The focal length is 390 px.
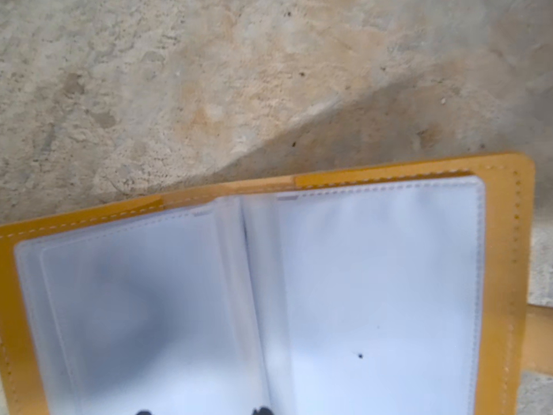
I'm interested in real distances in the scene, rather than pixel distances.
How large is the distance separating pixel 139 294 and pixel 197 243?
0.02 m

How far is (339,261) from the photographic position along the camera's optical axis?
13.1 centimetres

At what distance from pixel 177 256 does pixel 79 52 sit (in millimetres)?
64

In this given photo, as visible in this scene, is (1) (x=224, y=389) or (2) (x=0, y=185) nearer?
(2) (x=0, y=185)

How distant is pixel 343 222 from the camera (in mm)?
129

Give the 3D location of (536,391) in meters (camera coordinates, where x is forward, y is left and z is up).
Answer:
(0.175, -0.100, -0.068)

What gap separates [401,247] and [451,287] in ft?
0.07

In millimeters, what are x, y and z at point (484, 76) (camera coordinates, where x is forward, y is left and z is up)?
(146, -68, 41)

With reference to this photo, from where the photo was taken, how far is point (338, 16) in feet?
0.41

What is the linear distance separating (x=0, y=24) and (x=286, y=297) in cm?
11.5

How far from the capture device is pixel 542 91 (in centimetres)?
15.4

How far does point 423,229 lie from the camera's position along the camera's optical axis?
134mm

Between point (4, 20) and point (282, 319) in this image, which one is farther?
point (282, 319)

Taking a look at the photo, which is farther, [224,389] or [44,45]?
[224,389]

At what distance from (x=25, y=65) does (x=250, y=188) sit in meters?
0.07

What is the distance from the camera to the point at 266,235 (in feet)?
0.41

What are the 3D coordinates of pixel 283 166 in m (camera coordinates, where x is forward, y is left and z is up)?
(0.128, -0.001, 0.012)

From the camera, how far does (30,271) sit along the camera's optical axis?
0.347 feet

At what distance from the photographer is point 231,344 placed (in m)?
0.13

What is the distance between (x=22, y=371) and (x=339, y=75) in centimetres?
13.4

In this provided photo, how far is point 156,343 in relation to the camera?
4.68 inches
